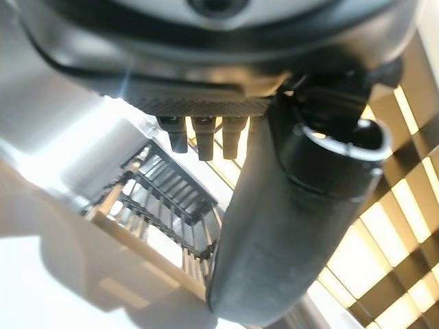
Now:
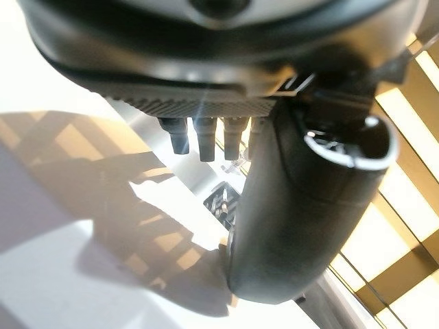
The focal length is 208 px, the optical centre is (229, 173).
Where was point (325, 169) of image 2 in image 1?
on the gripper
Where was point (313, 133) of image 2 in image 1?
moved
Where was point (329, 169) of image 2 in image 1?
on the gripper
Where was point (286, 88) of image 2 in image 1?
on the gripper
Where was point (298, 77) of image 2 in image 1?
on the gripper
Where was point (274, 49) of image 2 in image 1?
on the gripper
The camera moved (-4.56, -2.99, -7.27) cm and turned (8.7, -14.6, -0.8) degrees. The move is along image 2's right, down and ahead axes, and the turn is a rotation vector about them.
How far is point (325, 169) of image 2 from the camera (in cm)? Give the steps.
Same point in image 1: it moves with the camera, so can't triangulate
Depth by eye ≈ 4.7 cm
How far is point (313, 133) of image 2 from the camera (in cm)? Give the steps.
Same point in image 1: it moved, so can't triangulate
Depth by eye ≈ 5.2 cm
